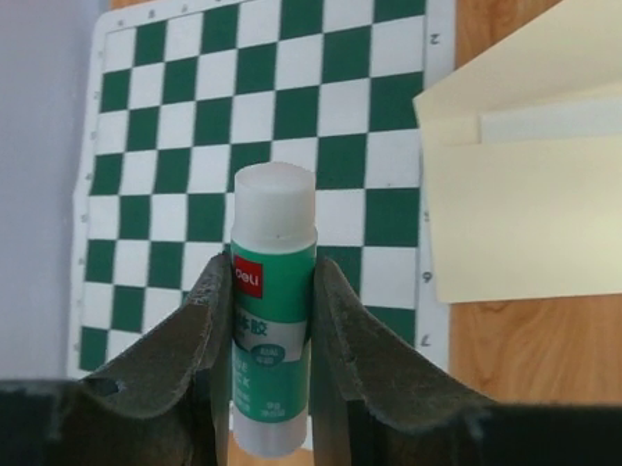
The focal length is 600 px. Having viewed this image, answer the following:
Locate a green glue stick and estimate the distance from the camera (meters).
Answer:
(272, 219), 0.125 meters

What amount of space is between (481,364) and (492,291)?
41mm

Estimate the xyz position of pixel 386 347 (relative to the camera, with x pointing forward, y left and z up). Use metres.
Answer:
(0.093, -0.011, -0.017)

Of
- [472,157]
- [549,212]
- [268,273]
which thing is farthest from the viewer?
[472,157]

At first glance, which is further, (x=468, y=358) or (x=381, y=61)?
(x=381, y=61)

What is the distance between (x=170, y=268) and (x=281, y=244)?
0.353m

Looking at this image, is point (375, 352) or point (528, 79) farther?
point (528, 79)

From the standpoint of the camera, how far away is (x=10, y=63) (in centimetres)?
47.6

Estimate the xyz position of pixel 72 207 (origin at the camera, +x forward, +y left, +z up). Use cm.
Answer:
(52.9, 21.4, 2.3)

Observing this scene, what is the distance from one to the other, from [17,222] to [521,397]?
39.7 centimetres

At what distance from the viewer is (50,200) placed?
20.15 inches

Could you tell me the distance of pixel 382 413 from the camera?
0.222 ft

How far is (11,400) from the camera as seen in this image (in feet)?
0.110

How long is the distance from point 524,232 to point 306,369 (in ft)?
0.755

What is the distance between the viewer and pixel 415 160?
1.229 ft

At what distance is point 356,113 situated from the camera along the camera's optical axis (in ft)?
1.303

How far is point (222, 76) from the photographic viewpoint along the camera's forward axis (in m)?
0.454

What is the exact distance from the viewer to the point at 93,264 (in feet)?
1.659
